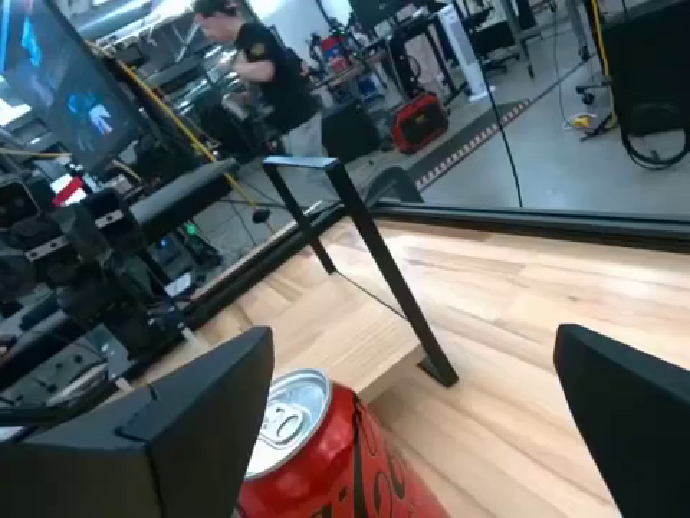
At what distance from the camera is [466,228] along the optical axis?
517 millimetres

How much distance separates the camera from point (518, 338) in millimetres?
329

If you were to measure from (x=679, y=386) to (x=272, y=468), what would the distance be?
0.133m

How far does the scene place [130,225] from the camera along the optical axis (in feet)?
1.795

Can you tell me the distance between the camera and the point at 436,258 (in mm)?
495

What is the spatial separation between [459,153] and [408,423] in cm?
315.1

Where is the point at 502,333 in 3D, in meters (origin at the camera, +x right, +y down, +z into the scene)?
(0.119, 0.056, 0.342)

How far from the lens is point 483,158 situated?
116.64 inches

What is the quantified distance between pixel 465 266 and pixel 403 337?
0.150 meters

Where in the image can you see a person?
(258,59)

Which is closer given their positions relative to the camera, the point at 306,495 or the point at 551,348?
the point at 306,495

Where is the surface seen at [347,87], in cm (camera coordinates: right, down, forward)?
(3.0, -163.3, 444.3)

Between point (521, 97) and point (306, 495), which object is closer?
point (306, 495)

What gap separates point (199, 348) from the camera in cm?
63.0

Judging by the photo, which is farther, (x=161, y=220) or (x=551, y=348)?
(x=161, y=220)

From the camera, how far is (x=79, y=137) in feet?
3.943

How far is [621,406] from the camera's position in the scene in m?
0.079

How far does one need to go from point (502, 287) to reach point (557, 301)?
0.058m
